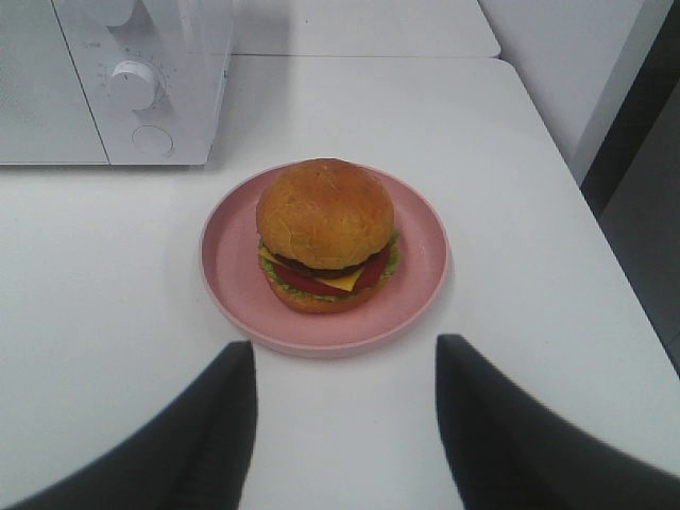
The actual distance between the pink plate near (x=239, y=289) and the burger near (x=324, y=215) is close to 10.9 centimetres.
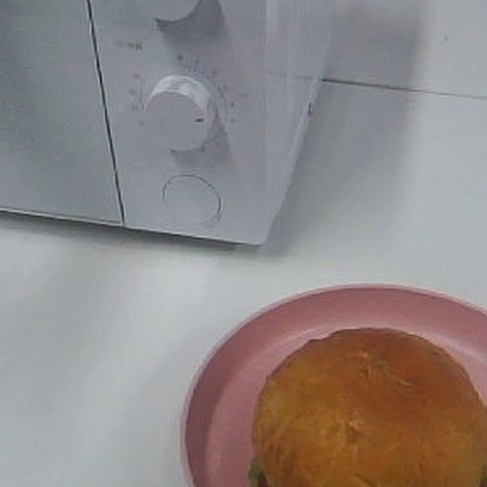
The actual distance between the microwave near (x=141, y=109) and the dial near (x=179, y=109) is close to 3.4 centimetres.
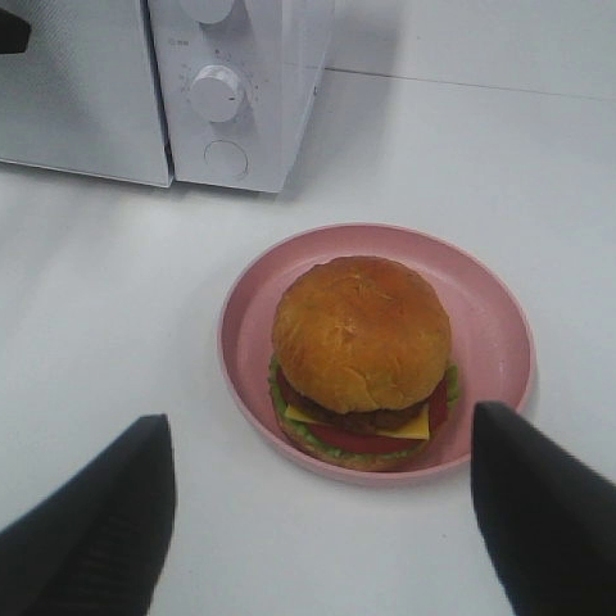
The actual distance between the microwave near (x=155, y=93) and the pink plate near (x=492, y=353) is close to 30.9 centimetres.
